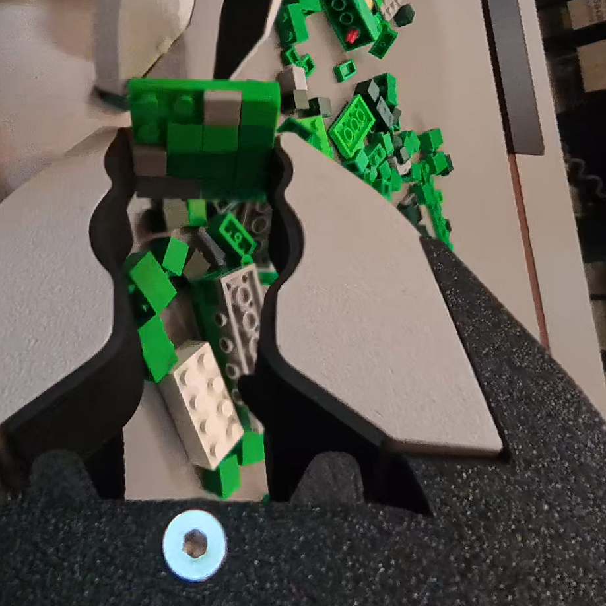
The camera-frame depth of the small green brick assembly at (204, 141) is 11 centimeters.
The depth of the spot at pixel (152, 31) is 10 centimeters.
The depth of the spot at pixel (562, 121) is 169 centimeters.
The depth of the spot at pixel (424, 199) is 30 centimeters.
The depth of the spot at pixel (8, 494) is 7 centimeters.
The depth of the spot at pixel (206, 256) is 18 centimeters.
